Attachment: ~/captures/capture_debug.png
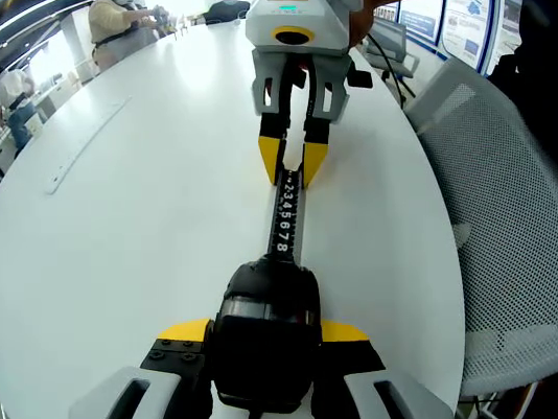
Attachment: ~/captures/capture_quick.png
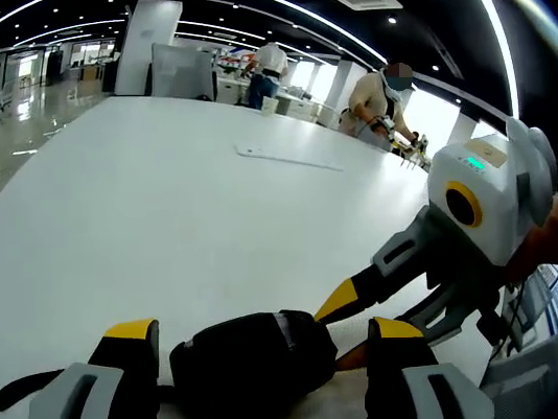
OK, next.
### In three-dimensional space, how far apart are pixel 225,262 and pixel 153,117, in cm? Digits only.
55

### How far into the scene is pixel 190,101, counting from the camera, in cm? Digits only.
84

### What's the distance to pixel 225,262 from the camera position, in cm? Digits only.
22

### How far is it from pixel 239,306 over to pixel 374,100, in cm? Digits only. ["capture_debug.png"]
43

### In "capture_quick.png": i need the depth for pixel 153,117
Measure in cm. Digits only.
54

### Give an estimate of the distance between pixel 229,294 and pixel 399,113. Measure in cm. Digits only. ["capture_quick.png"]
163

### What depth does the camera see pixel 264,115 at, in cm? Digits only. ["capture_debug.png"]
19

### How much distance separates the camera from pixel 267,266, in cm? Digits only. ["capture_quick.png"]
23

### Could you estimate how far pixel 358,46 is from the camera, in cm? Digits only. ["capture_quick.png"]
375

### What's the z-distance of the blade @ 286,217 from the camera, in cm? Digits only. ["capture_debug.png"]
20

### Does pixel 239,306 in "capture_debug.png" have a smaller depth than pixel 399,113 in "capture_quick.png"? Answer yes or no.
Yes

